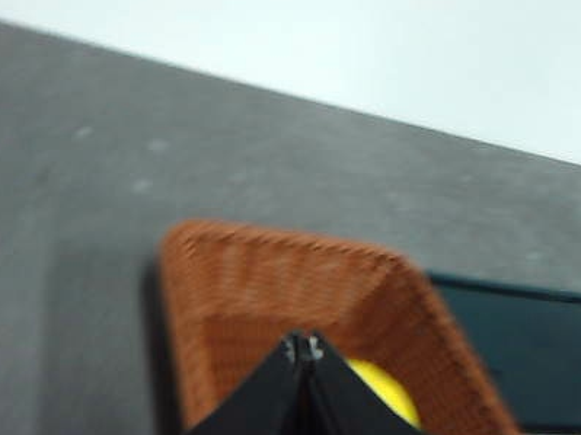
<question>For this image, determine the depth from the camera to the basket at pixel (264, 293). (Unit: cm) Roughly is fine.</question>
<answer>~46 centimetres</answer>
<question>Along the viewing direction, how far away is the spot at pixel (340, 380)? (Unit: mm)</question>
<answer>~107 millimetres</answer>
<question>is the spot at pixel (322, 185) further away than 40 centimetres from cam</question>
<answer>Yes</answer>
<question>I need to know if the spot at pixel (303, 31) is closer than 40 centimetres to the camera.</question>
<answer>No</answer>
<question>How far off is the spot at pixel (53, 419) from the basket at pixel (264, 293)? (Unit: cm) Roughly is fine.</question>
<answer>~16 centimetres</answer>
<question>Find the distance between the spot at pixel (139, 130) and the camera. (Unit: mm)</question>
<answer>~629 millimetres</answer>
